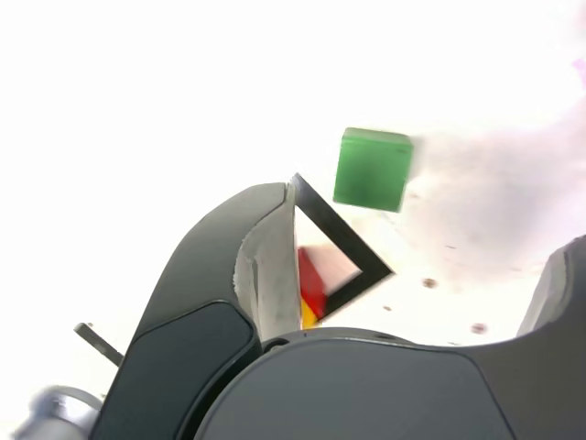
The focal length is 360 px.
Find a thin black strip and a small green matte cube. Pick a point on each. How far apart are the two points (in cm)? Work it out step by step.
Thin black strip: at (82, 329), depth ≈ 36.1 cm
Small green matte cube: at (375, 158), depth ≈ 19.6 cm
Offset in the image plane ≈ 29.6 cm
Depth offset = 36.1 - 19.6 = 16.5 cm
Distance = √(offset in the image plane² + depth offset²) = √(29.6² + 16.5²) = 33.9 cm
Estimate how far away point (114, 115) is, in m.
0.263
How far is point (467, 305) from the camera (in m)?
0.265
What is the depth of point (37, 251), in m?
0.332
